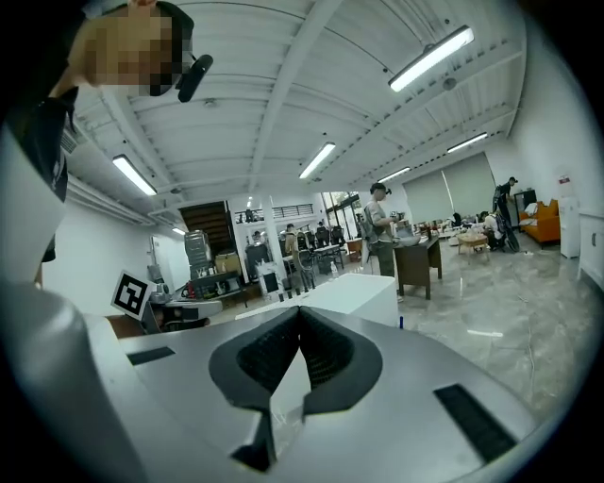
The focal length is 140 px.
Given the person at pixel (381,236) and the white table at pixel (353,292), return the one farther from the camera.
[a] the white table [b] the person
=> [b]
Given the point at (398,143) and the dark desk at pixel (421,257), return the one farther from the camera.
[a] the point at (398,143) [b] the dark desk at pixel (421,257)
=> [a]
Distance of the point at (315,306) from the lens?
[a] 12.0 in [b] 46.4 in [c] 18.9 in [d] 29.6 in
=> [b]
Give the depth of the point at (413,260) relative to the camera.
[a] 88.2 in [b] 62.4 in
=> [b]
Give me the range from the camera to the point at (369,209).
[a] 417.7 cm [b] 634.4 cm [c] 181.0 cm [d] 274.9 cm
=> [c]
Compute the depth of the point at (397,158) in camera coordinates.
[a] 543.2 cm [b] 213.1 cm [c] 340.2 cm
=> [c]
